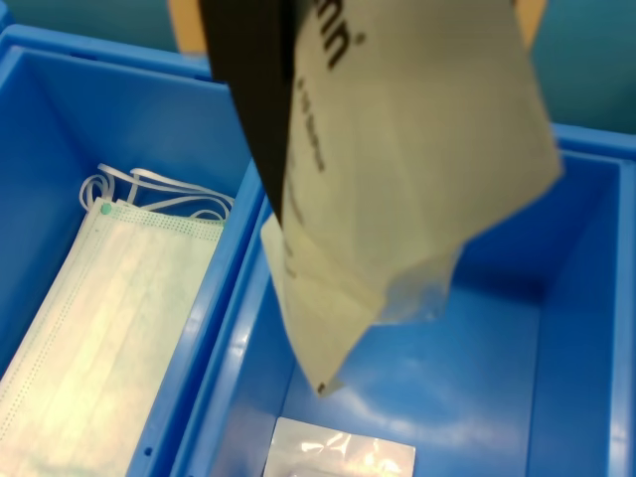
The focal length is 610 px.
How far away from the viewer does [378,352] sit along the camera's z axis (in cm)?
35.1

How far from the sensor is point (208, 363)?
0.23m

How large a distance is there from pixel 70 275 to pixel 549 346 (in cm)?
27.9

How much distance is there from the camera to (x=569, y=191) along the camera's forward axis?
11.34 inches

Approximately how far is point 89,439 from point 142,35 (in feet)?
0.81

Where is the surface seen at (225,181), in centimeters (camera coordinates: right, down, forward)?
(-5.8, -3.4, 37.4)

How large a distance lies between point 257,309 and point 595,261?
0.489 feet

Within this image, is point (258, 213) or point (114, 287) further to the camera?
point (114, 287)

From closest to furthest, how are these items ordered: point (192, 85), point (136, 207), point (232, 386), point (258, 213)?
point (232, 386)
point (258, 213)
point (192, 85)
point (136, 207)

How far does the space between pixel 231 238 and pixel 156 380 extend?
13.1cm

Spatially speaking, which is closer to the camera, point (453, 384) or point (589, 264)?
point (589, 264)

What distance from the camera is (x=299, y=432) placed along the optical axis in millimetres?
321

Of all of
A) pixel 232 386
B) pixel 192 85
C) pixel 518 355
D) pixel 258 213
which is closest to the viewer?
pixel 232 386

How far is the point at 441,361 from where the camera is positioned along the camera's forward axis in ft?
1.14

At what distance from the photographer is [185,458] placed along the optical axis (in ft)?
0.70

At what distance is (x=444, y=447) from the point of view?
320 mm

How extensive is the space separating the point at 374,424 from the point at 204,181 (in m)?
0.18

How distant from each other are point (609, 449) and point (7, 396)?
0.979ft

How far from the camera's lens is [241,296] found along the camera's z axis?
0.792 feet

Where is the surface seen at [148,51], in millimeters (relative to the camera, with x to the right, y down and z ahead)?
(-84, -91, 301)

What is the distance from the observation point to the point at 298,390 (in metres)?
0.34

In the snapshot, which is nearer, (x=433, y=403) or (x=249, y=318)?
(x=249, y=318)

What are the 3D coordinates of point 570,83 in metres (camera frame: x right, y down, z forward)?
(0.139, -0.085, 0.345)
